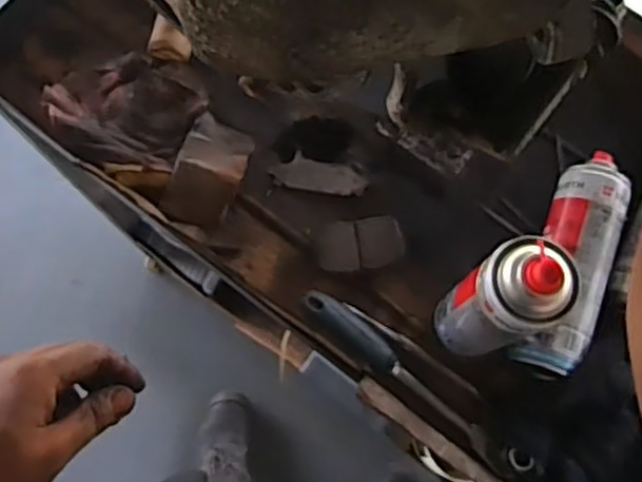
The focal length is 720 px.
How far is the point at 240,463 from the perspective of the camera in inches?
51.99

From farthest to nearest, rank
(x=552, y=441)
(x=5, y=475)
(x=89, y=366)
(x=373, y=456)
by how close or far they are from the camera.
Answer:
(x=373, y=456) > (x=552, y=441) > (x=89, y=366) > (x=5, y=475)

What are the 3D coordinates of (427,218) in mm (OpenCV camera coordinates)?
(104, -22, 711)

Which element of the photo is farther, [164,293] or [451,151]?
[164,293]

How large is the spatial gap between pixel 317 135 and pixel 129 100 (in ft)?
0.647

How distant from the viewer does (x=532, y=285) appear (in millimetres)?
489

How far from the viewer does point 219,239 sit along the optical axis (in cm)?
71.3

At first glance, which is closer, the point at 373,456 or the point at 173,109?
the point at 173,109

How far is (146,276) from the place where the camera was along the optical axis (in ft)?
4.737

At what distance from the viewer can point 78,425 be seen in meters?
0.412

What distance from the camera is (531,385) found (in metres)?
0.648

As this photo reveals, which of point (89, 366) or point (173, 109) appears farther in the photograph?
point (173, 109)

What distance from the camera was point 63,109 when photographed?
715 millimetres

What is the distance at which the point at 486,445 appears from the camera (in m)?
0.647

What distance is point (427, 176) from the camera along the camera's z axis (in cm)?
72.6

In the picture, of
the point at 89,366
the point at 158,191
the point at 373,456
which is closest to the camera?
the point at 89,366

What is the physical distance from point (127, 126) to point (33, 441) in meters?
0.409

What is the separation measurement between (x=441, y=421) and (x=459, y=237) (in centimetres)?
17.3

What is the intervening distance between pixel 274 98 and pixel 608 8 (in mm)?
447

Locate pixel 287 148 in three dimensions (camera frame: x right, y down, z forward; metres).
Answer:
(-0.035, -0.095, 0.738)

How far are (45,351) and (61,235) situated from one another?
1172 millimetres

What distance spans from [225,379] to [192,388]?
70mm

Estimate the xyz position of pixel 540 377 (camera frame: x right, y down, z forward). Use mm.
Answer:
(192, 119, 646)
